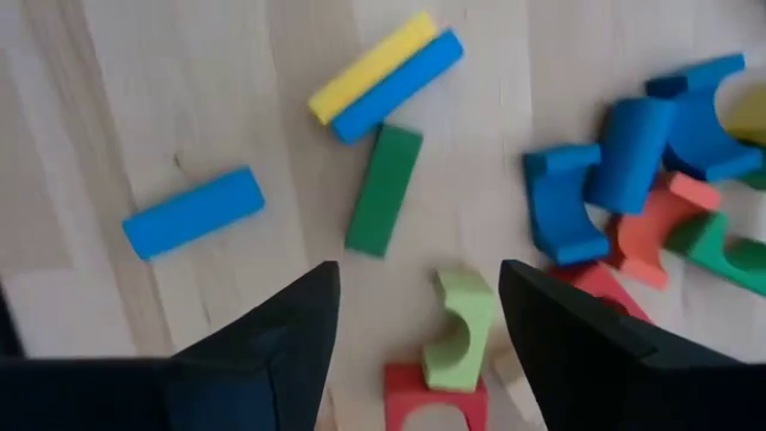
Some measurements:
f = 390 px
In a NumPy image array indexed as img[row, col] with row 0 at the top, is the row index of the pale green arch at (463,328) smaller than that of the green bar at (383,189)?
no
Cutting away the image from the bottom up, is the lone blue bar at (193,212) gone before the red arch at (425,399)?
no
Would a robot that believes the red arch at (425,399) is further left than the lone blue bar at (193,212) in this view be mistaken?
yes
